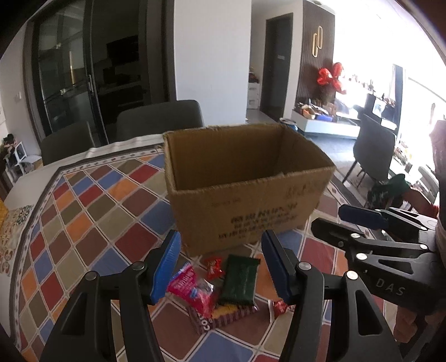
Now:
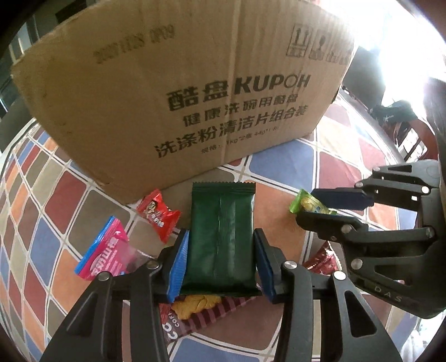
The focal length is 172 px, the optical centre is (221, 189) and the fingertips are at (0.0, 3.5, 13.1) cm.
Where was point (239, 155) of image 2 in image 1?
[255, 239]
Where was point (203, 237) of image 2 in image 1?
[231, 278]
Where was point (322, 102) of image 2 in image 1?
[307, 211]
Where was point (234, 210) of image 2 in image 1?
[248, 270]
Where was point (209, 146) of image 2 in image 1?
[242, 235]
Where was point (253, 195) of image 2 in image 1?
[258, 265]
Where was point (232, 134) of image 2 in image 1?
[253, 231]
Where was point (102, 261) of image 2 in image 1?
[182, 281]
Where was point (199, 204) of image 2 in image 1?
[231, 264]
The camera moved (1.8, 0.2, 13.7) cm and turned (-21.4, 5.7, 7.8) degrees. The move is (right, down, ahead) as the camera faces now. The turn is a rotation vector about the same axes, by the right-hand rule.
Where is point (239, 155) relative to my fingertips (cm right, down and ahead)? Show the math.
Same point in image 1: (255, 239)
Lens distortion: too large to triangulate
Depth ≈ 15.7 cm
Right of the camera = (x - centre x) × depth / focal length = (239 - 221) × 15.7 / 172 = 1.6 cm
Down from the camera = (y - centre y) × depth / focal length = (155 - 189) × 15.7 / 172 = -3.1 cm
Offset = (right, down, depth) - fingertips = (1.6, -3.1, 15.7) - (0.0, 3.5, 13.1) = (1.6, -6.6, 2.6) cm
Between the fingers? no
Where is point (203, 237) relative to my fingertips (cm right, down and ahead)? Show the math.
Same point in image 1: (231, 278)
Lens distortion: too large to triangulate
Depth ≈ 11.5 cm
Right of the camera = (x - centre x) × depth / focal length = (203 - 221) × 11.5 / 172 = -1.2 cm
Down from the camera = (y - centre y) × depth / focal length = (237 - 189) × 11.5 / 172 = 3.2 cm
Offset = (right, down, depth) - fingertips = (-1.2, 3.2, 11.5) - (0.0, 3.5, 13.1) = (-1.2, -0.3, -1.6) cm
Between the fingers? yes
